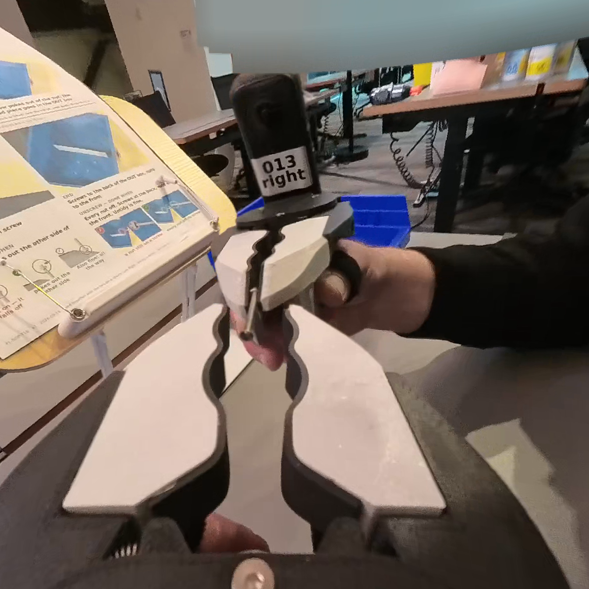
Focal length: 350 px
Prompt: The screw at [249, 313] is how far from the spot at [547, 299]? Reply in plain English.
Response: Approximately 342 mm.

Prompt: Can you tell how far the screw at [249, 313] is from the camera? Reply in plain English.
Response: Looks like 145 mm.

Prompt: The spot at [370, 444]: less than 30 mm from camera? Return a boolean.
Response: false

